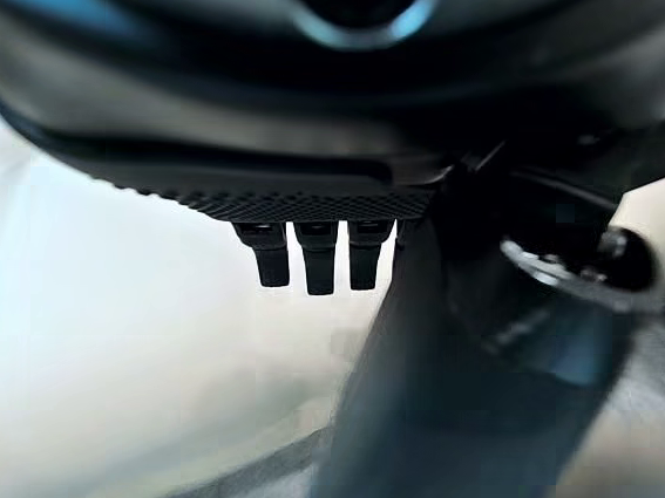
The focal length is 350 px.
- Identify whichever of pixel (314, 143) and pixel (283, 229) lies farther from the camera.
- pixel (283, 229)
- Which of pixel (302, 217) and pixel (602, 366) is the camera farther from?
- pixel (302, 217)
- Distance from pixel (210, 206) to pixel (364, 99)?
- 1.8 in
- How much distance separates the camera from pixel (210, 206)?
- 3.2 in
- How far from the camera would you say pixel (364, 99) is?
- 2.1 in
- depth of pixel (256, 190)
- 2.9 in
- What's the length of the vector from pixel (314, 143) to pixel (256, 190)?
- 0.7 in
